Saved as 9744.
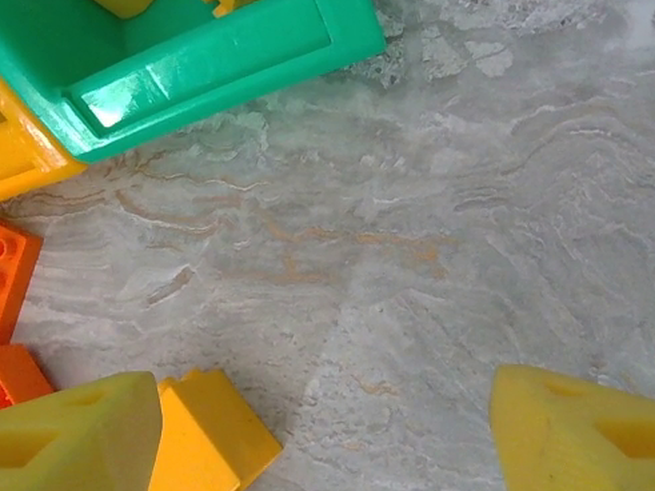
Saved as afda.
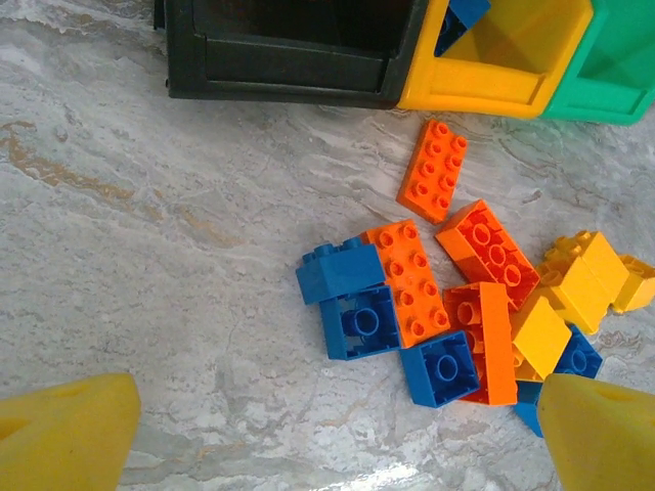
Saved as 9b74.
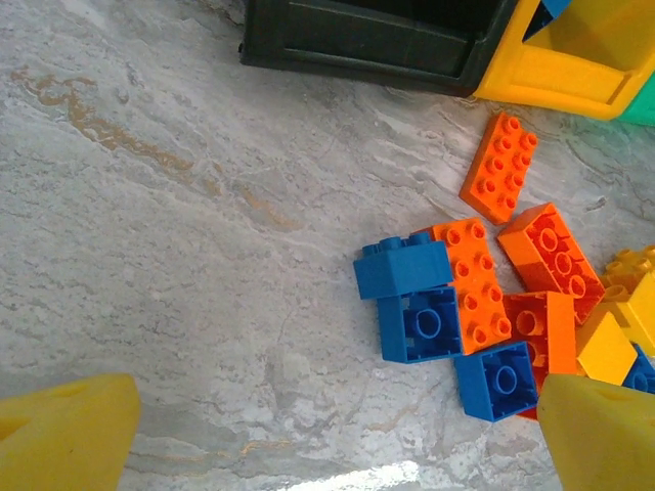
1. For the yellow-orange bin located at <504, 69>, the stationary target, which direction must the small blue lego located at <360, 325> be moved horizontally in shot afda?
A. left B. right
B
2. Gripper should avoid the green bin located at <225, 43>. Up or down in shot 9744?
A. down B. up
A
